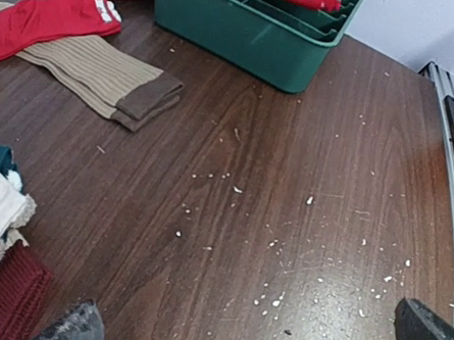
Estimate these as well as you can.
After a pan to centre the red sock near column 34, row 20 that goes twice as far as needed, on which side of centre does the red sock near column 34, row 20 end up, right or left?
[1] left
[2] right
[2]
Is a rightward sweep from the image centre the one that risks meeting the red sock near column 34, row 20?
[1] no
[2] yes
[1]
